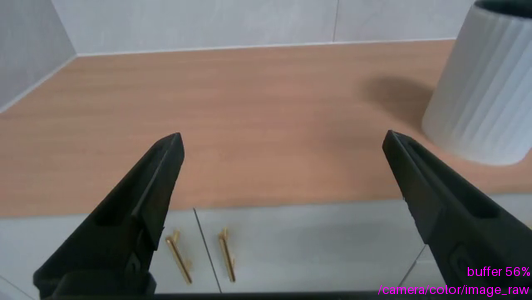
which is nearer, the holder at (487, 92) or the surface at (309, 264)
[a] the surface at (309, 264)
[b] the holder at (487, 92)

[b] the holder at (487, 92)

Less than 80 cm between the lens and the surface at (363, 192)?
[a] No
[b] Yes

[b] Yes

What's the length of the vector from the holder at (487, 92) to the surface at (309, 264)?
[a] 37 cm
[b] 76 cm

[a] 37 cm

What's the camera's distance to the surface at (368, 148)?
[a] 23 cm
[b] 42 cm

[b] 42 cm

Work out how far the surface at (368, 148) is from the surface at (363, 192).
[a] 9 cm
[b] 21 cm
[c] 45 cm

[a] 9 cm

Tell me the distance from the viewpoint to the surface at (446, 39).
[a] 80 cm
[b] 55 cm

[a] 80 cm

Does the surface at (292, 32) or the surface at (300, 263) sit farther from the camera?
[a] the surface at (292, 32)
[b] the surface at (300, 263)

[a] the surface at (292, 32)

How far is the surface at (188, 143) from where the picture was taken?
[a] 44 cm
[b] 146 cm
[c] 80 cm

[a] 44 cm

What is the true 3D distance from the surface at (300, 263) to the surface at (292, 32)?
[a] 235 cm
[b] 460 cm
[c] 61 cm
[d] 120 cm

[c] 61 cm

